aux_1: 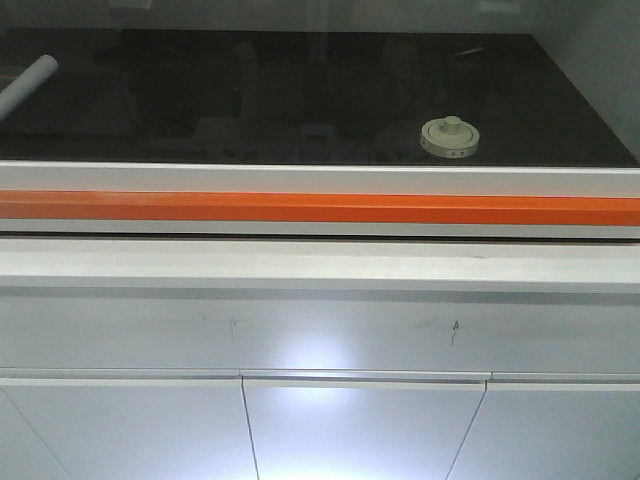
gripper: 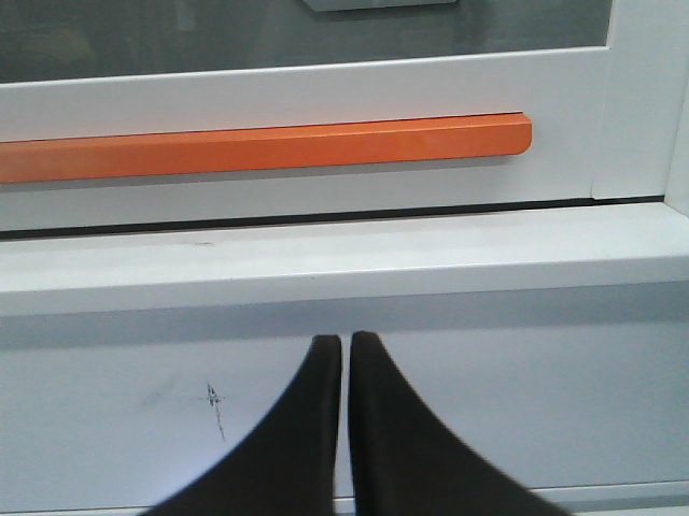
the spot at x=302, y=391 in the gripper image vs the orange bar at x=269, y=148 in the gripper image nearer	The spot at x=302, y=391 in the gripper image.
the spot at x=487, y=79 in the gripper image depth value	356 mm.
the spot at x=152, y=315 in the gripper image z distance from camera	346 mm.
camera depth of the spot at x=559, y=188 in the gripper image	386 mm.
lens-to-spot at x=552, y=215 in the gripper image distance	386 mm.
